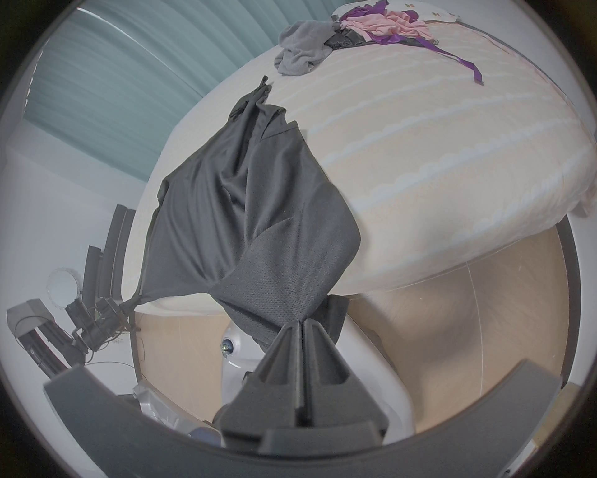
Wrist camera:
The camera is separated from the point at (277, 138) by 21cm.
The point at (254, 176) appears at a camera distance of 19cm.
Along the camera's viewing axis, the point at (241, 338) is 36cm out.
